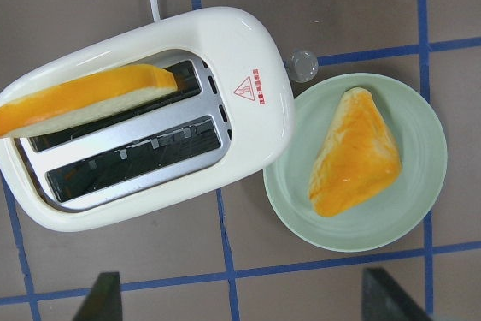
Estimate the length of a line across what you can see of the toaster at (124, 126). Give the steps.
Real size ≈ 21.8 cm
Endpoints: (1, 171), (284, 69)
Size in the image = √((284 - 1)² + (171 - 69)²) = 301 px
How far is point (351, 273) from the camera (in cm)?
47.7
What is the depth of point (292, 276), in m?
0.479
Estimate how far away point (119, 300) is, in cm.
14.3
